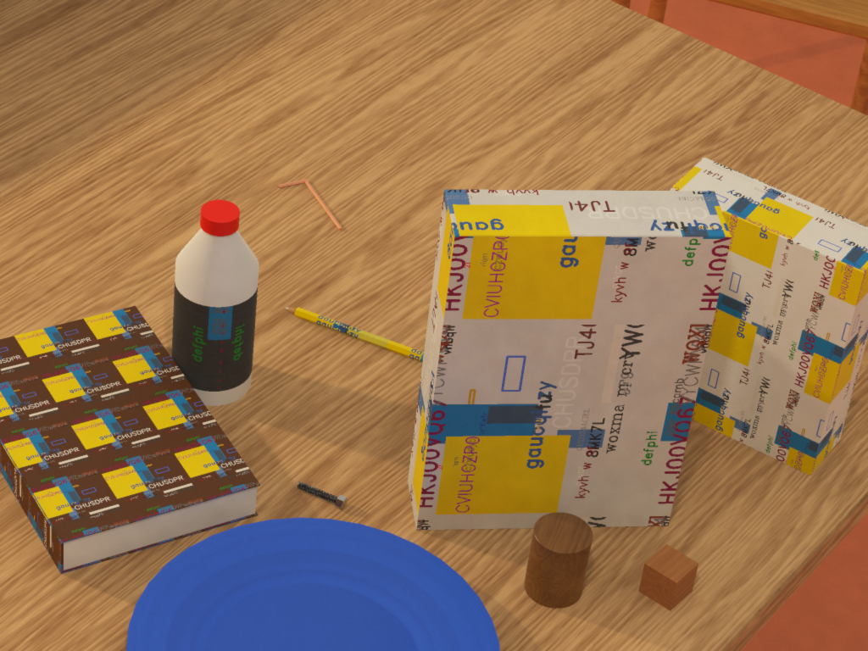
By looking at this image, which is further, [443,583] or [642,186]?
[642,186]

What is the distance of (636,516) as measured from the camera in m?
1.854

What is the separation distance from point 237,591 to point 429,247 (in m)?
0.471

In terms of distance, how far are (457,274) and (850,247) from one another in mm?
333

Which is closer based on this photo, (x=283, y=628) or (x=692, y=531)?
(x=283, y=628)

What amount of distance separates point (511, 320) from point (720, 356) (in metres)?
0.270

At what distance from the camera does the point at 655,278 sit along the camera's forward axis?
1.707 meters

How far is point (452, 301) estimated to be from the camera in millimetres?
1696

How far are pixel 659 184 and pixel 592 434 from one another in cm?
49.5

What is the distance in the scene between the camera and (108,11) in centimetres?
237.2

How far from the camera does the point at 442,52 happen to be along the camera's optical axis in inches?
93.50

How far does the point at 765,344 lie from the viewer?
6.195 feet

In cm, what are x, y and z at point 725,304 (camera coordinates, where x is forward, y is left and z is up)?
(189.1, -22.9, 1.6)

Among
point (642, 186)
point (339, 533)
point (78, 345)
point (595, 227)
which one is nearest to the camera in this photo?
point (595, 227)

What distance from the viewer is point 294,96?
228.7 centimetres

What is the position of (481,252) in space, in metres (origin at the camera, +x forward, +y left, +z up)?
(1.672, -0.033, 0.051)

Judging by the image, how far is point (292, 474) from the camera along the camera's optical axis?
187.0 centimetres
